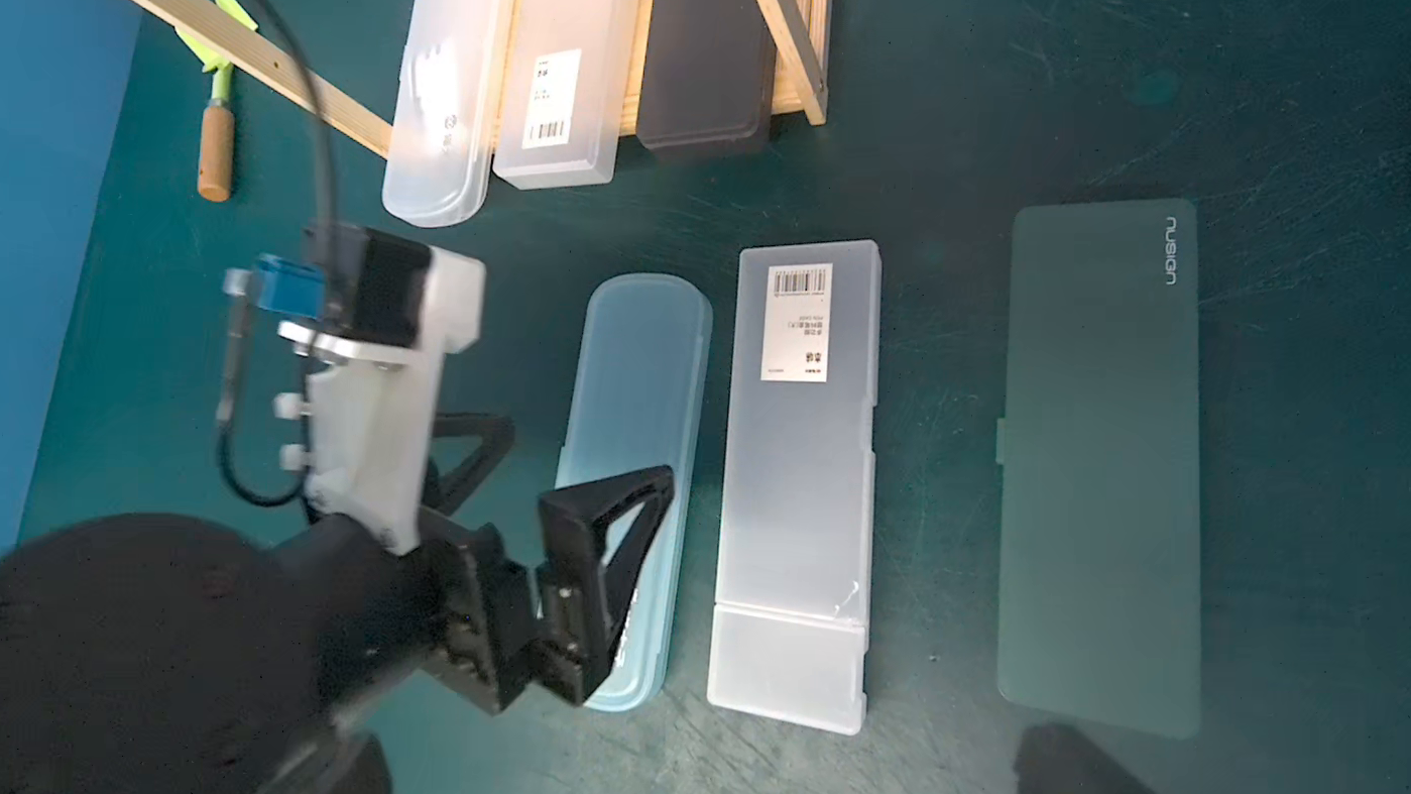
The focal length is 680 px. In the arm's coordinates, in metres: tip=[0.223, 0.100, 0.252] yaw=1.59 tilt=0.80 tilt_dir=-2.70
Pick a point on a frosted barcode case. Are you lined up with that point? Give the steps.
Frosted barcode case: at (798, 491)
Where the gripper would land if it went straight down: (899, 645)
Gap right in the picture ≈ -0.039 m
Gap up in the picture ≈ 0.066 m
Picture right, in the arm's axes = (cos(yaw), sin(yaw)) = (cos(1.59), sin(1.59)) = (-0.019, 1.000)
Picture up, in the arm's axes = (-sin(yaw), cos(yaw)) = (-1.000, -0.019)
Move = gap right · picture right + gap up · picture up = -0.039 · (-0.019, 1.000) + 0.066 · (-1.000, -0.019) = (-0.065, -0.040) m
Target = tip + move = (0.223, 0.100) + (-0.065, -0.040) = (0.158, 0.060) m
Length of the move = √((-0.065)² + (-0.040)²) = 0.076 m
Lined up (within 0.02 m)? 0.076 ≥ 0.02, so no
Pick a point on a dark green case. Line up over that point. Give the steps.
Dark green case: at (1100, 416)
Where the gripper would land if it went straight down: (899, 645)
Gap right in the picture ≈ 0.089 m
Gap up in the picture ≈ 0.089 m
Picture right, in the arm's axes = (cos(yaw), sin(yaw)) = (cos(1.59), sin(1.59)) = (-0.019, 1.000)
Picture up, in the arm's axes = (-sin(yaw), cos(yaw)) = (-1.000, -0.019)
Move = gap right · picture right + gap up · picture up = 0.089 · (-0.019, 1.000) + 0.089 · (-1.000, -0.019) = (-0.091, 0.087) m
Target = tip + move = (0.223, 0.100) + (-0.091, 0.087) = (0.132, 0.187) m
Length of the move = √((-0.091)² + 0.087²) = 0.126 m
Already lined up (within 0.02 m)? 0.126 ≥ 0.02, so no
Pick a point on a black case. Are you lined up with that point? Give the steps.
Black case: at (710, 45)
Where the gripper would land if it went straight down: (899, 645)
Gap right in the picture ≈ -0.072 m
Gap up in the picture ≈ 0.286 m
Picture right, in the arm's axes = (cos(yaw), sin(yaw)) = (cos(1.59), sin(1.59)) = (-0.019, 1.000)
Picture up, in the arm's axes = (-sin(yaw), cos(yaw)) = (-1.000, -0.019)
Move = gap right · picture right + gap up · picture up = -0.072 · (-0.019, 1.000) + 0.286 · (-1.000, -0.019) = (-0.285, -0.077) m
Target = tip + move = (0.223, 0.100) + (-0.285, -0.077) = (-0.062, 0.023) m
Length of the move = √((-0.285)² + (-0.077)²) = 0.295 m
Lined up (within 0.02 m)? 0.295 ≥ 0.02, so no
